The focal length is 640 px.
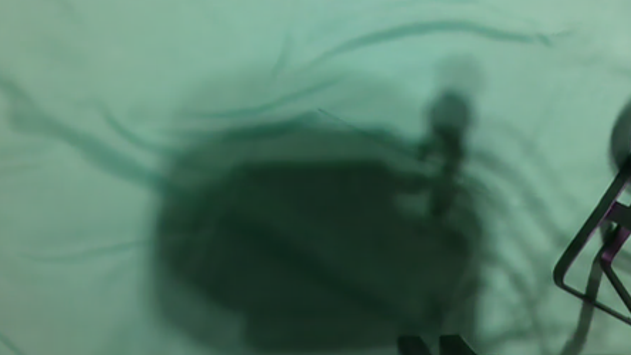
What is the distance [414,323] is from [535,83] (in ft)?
0.575

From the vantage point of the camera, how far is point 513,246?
42.5cm

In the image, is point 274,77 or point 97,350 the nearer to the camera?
point 274,77

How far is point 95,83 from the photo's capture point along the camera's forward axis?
392 millimetres

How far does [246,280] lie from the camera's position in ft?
1.383

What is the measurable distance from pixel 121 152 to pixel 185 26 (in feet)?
0.286

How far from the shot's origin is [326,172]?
0.409 meters

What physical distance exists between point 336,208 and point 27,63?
0.673 ft

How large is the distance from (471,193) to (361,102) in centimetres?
9.3

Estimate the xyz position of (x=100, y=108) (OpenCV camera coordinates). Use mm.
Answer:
(-131, -42, 395)

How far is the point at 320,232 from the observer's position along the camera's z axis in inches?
16.42

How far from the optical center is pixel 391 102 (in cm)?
40.2

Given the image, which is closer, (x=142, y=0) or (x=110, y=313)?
(x=142, y=0)

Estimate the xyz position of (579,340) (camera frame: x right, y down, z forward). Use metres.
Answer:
(0.184, 0.113, 0.442)

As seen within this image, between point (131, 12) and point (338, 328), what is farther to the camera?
point (338, 328)

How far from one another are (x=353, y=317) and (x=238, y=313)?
0.077 m

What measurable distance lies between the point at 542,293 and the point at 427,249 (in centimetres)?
8.7

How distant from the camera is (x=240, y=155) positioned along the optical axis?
1.327ft

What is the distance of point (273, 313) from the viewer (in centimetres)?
42.7

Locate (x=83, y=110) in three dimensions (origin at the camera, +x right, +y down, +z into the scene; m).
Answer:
(-0.141, -0.041, 0.395)

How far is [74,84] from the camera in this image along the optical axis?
39.2 centimetres
